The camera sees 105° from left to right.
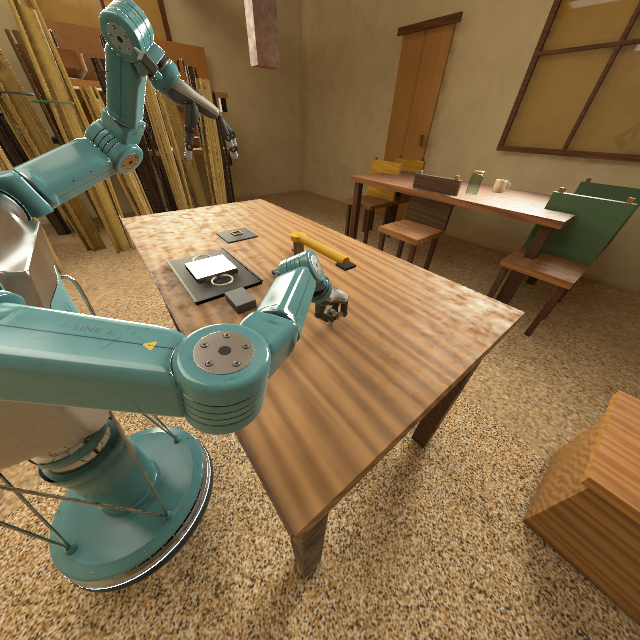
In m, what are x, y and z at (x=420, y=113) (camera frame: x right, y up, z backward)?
(1.366, 2.806, -3.350)

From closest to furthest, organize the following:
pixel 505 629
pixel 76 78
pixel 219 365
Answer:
1. pixel 219 365
2. pixel 505 629
3. pixel 76 78

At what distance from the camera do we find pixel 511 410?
142.5 cm

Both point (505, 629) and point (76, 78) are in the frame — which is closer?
point (505, 629)

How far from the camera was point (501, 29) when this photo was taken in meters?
2.547

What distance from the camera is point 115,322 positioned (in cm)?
24.8

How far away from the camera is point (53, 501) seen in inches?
40.66

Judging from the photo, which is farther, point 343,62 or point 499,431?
point 343,62

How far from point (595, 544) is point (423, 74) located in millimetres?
4561

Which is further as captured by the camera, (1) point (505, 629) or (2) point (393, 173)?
(2) point (393, 173)

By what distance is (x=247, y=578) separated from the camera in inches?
34.40

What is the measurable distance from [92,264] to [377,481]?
11.248 ft

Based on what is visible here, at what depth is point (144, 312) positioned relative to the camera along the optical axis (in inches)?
80.70

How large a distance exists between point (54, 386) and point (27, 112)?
3.649 metres

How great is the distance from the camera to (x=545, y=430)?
1335 mm

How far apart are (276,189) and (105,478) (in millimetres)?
5952

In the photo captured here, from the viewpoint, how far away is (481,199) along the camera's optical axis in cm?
209.0

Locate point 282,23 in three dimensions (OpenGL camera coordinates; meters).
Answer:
(-0.635, 5.025, -4.178)

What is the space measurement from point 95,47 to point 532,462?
589.7 centimetres

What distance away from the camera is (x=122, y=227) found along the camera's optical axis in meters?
2.922

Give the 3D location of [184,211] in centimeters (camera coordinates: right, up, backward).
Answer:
(-81.8, 65.5, -148.9)

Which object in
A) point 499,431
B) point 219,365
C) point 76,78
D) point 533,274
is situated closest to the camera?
point 219,365

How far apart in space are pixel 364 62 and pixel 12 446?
5434 millimetres
